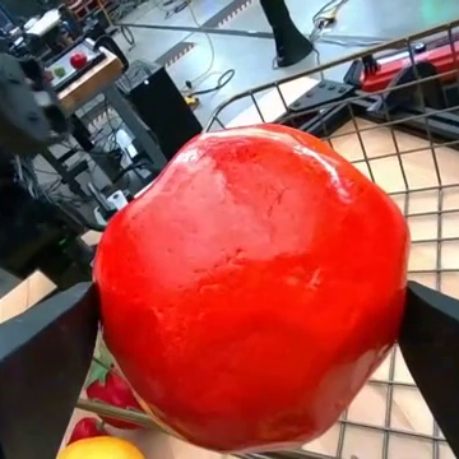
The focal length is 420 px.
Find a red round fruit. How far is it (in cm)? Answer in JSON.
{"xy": [254, 281], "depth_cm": 8.5}
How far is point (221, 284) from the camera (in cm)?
8.6
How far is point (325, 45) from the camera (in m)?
2.619
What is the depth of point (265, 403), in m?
0.087
